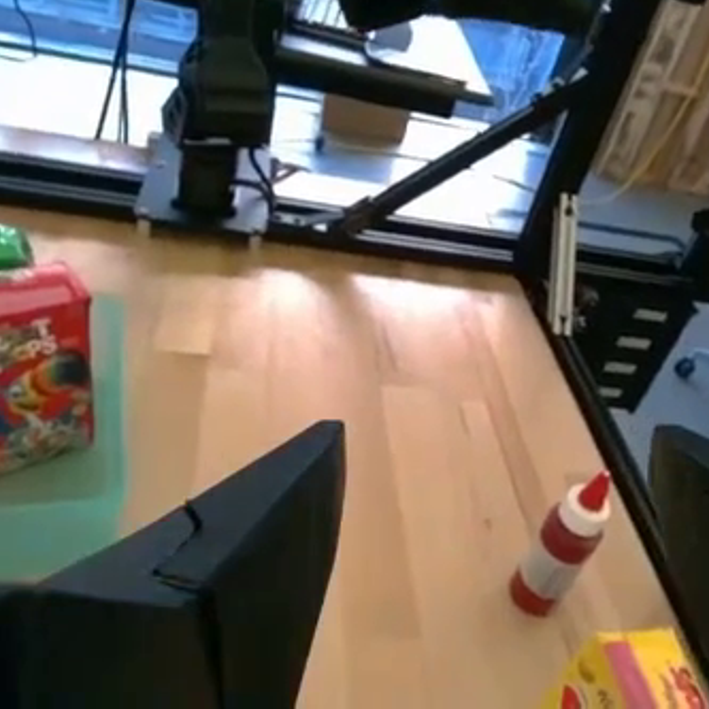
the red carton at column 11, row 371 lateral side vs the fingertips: left
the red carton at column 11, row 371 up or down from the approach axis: down
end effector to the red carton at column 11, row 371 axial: 255mm
